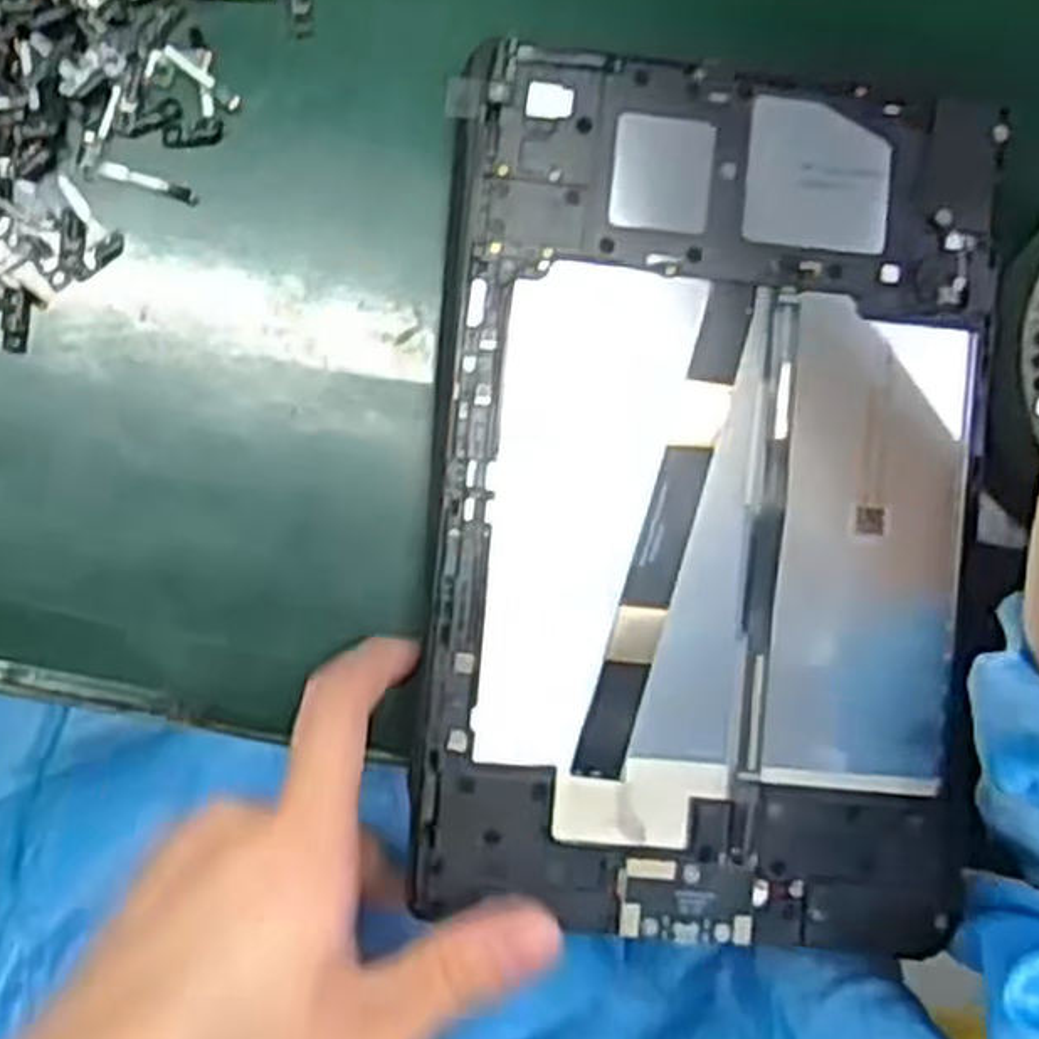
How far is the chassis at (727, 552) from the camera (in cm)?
34.4
